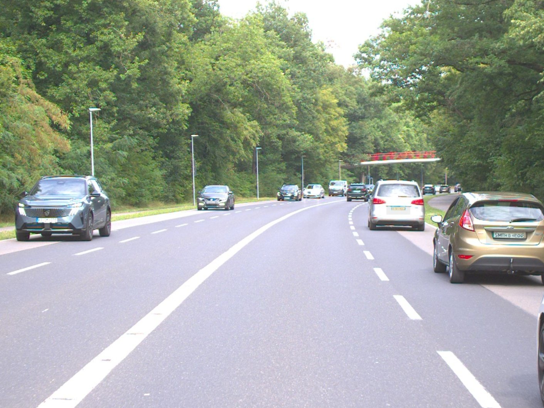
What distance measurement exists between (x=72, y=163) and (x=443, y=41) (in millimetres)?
20760

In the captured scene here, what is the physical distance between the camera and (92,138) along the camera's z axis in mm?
72810

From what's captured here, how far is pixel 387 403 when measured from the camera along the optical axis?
941cm

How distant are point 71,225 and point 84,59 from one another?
38966mm

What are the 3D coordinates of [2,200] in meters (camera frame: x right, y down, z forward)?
(-11.26, -0.14, 55.24)

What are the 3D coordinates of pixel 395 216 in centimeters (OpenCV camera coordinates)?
(402, 40, 4314)

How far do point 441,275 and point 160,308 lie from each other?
7.77 meters

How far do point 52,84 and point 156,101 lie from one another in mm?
7634

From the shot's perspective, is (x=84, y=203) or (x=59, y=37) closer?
(x=84, y=203)

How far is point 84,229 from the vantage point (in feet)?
111

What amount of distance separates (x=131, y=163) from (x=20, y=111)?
15.7 meters

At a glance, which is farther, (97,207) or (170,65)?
(170,65)

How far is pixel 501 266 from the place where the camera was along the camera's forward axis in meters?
19.4

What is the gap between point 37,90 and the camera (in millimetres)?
61127

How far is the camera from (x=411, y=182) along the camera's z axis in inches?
1707

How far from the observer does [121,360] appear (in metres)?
11.6

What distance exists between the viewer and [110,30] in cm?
7142

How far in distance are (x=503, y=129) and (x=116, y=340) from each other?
225ft

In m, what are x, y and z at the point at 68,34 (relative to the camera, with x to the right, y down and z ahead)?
(-11.01, -9.15, 71.54)

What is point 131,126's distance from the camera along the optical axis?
261 ft

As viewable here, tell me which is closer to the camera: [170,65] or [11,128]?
[11,128]

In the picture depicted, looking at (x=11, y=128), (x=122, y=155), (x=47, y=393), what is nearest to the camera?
(x=47, y=393)

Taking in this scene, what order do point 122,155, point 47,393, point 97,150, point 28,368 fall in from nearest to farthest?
point 47,393 < point 28,368 < point 97,150 < point 122,155
